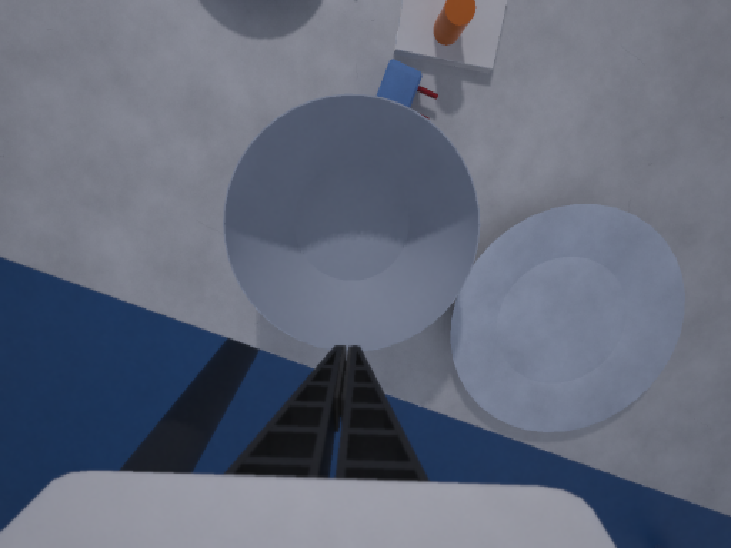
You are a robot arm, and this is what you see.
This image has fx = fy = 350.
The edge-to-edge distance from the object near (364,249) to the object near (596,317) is 0.044 m.
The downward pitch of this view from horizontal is 77°.
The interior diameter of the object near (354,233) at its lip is 0.171 m.
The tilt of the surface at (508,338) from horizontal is 0°.
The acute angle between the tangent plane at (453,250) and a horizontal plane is 68°.
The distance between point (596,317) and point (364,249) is 0.239 m.
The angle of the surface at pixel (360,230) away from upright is 90°.
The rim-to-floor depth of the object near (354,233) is 0.071 m.
